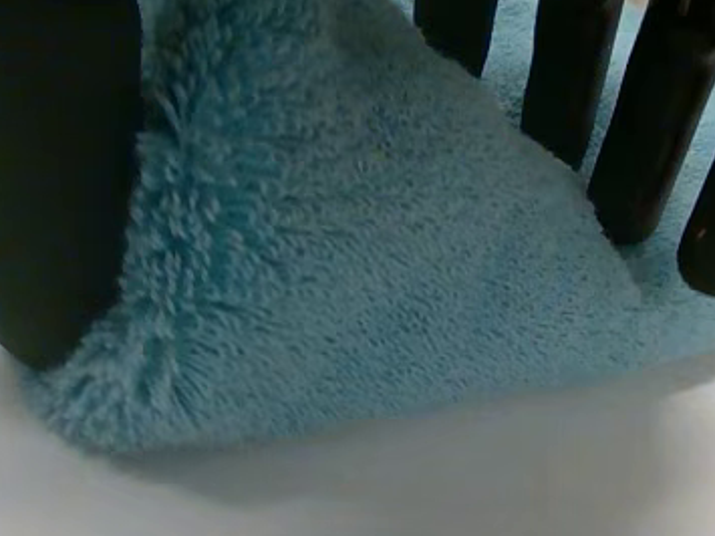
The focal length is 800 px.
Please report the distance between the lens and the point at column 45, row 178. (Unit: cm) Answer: Estimated at 8.0 centimeters.
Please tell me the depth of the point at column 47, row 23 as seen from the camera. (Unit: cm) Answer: I'd say 6.9 centimeters.
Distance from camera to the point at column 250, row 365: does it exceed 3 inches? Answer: Yes
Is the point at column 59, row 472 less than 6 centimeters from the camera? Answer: No
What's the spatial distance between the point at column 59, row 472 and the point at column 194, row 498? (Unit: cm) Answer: Estimated: 1.6 centimeters.
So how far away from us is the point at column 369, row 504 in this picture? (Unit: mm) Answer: 108 millimeters from the camera.
